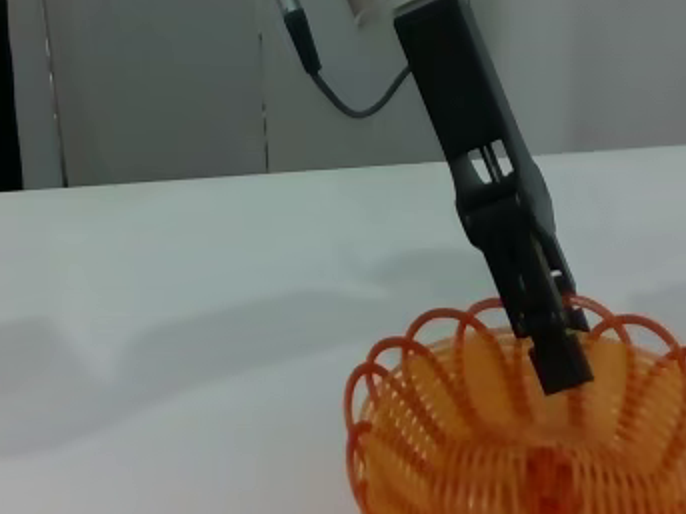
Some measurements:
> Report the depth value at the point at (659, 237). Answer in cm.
Roughly 62.5 cm.
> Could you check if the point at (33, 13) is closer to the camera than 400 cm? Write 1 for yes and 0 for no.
1
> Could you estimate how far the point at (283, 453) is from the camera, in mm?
Approximately 441 mm.
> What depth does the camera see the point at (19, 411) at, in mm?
Around 466 mm.
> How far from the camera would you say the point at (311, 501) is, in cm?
I'd say 41.5 cm.
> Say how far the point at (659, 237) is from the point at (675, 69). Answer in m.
It comes to 0.500 m.
